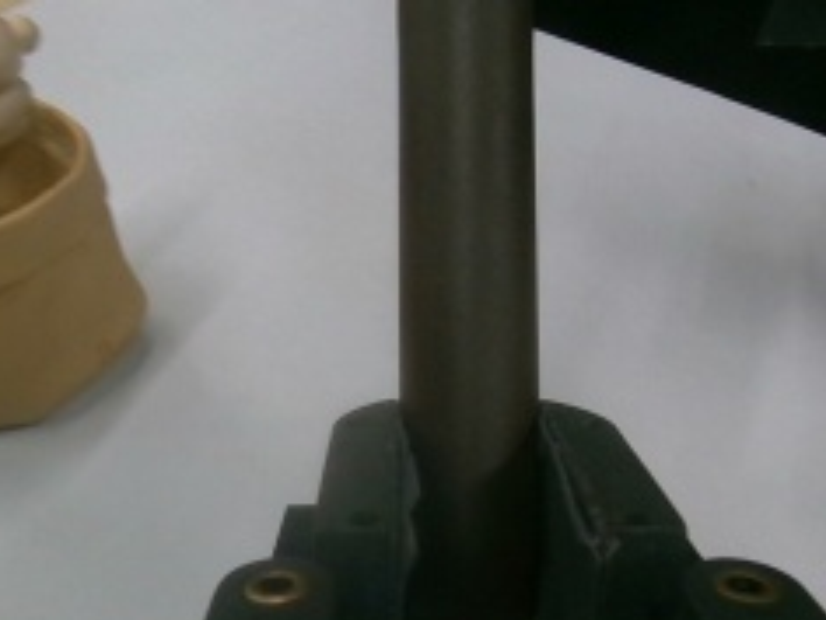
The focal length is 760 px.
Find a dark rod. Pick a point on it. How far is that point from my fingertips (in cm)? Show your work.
Where the fingertips would meet: at (461, 471), depth ≈ 11.4 cm
Dark rod: at (470, 331), depth ≈ 8.1 cm
Forward = object depth − fingertip depth = 8.1 − 11.4 = -3.3 cm
Right of the fingertips ≈ -0.2 cm
Down from the fingertips ≈ -1.7 cm
Distance = √(forward² + right² + down²) = √((-3.3)² + (-0.2)² + (-1.7)²) = 3.7 cm
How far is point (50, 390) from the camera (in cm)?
23.8
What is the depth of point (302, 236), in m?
0.33
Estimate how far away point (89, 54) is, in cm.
38.3
